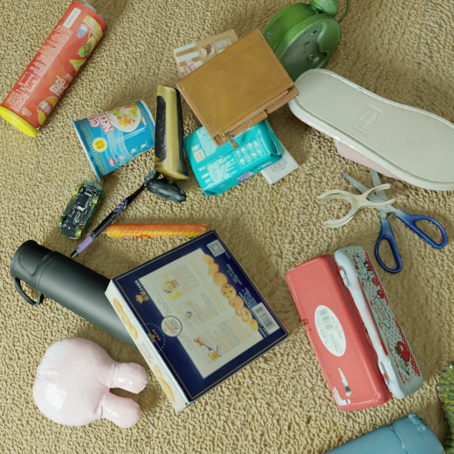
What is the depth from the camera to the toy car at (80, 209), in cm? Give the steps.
Edge pixels: (96, 182), (66, 237)
Actual span across the line of sight ≈ 9.3 cm
Span in pixels = sqrt((96 - 66)^2 + (237 - 182)^2) = 63 px
Focal length ≈ 580 px
Distance from the camera = focal length * actual span / span in pixels = 580 * 9.3 / 63 = 85.6 cm
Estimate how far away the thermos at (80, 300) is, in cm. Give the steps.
Edge pixels: (17, 248), (134, 346)
Actual span across the line of sight ≈ 21.7 cm
Span in pixels = sqrt((134 - 17)^2 + (346 - 248)^2) = 153 px
Distance from the camera = focal length * actual span / span in pixels = 580 * 21.7 / 153 = 82.3 cm
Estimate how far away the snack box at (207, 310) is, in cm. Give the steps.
Edge pixels: (150, 259), (232, 375)
Actual span across the line of sight ≈ 18.6 cm
Span in pixels = sqrt((232 - 150)^2 + (375 - 259)^2) = 142 px
Distance from the camera = focal length * actual span / span in pixels = 580 * 18.6 / 142 = 76.0 cm
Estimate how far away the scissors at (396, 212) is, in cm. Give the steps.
Edge pixels: (348, 174), (389, 272)
Actual span across the line of sight ≈ 14.7 cm
Span in pixels = sqrt((389 - 348)^2 + (272 - 174)^2) = 106 px
Distance from the camera = focal length * actual span / span in pixels = 580 * 14.7 / 106 = 80.4 cm
